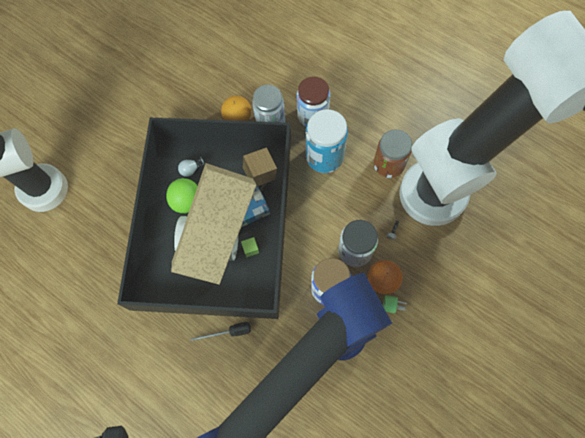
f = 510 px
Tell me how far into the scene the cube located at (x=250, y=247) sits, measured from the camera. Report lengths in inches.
Roughly 41.0in
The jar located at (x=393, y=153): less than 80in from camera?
Yes
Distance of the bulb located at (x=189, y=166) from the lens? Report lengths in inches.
Roughly 43.2in
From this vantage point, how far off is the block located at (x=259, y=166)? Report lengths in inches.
Roughly 40.9in
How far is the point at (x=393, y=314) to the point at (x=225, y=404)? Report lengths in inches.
Roughly 14.4in
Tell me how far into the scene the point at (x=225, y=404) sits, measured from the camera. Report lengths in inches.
Roughly 38.2in
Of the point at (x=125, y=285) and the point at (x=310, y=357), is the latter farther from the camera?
No
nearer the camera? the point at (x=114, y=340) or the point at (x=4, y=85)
The point at (x=114, y=340)
